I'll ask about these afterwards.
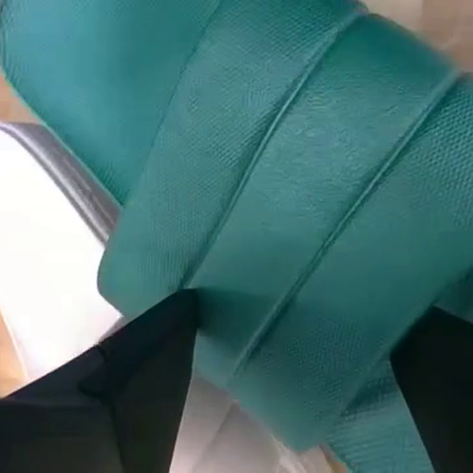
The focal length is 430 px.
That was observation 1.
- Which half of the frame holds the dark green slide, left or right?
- right
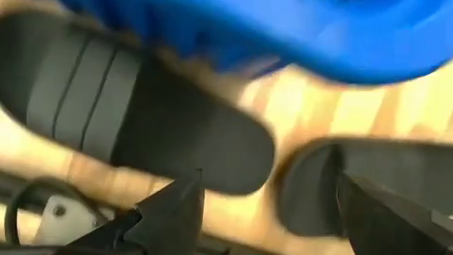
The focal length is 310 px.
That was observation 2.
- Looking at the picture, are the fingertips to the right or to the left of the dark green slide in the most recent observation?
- right
